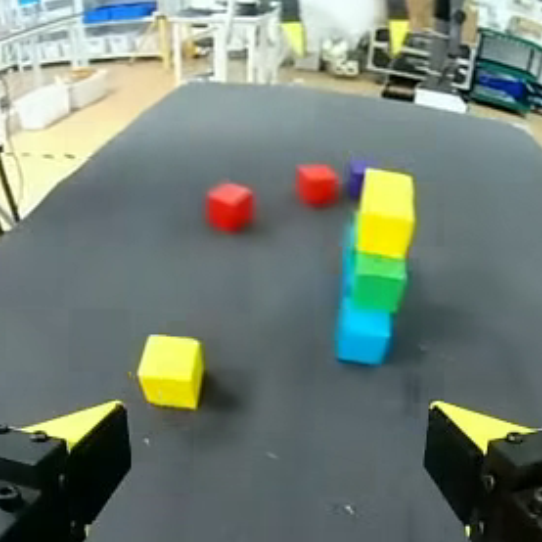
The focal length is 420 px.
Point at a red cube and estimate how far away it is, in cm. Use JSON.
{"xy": [229, 204], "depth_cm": 35.5}
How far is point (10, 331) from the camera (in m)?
0.26
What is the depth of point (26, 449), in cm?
6.3
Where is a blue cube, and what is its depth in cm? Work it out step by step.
Location: (364, 331)
Edge pixels: (337, 329), (391, 337)
Apparent size = √((391 - 337)² + (337 - 329)²) = 55 px
True size ≈ 3.4 cm
Depth = focal length × true size / apparent size = 420 × 3.4 / 55 = 26.0 cm
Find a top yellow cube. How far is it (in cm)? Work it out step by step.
Location: (386, 210)
Edge pixels: (361, 210), (413, 217)
Apparent size = √((413 - 361)² + (217 - 210)²) = 52 px
True size ≈ 3.2 cm
Depth = focal length × true size / apparent size = 420 × 3.2 / 52 = 25.8 cm
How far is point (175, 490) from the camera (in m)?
0.19
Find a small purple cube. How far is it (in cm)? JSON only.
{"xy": [351, 180], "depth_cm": 43.0}
